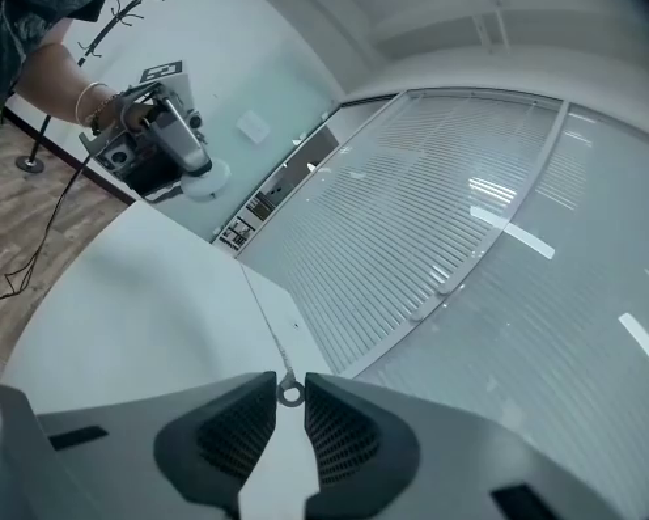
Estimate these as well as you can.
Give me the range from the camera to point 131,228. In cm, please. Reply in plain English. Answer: In camera coordinates, point 131,228 has a depth of 26.6 cm.
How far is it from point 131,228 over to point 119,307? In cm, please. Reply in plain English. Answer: The 3D distance between point 131,228 and point 119,307 comes to 19.6 cm.
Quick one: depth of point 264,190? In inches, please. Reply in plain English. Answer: The depth of point 264,190 is 78.8 in.
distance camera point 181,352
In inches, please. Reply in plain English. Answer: The distance between the lens and point 181,352 is 7.6 in.
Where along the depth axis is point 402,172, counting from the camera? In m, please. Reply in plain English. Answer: The camera is separated from point 402,172 by 0.835 m.
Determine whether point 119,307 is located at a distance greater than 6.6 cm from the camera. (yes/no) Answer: yes
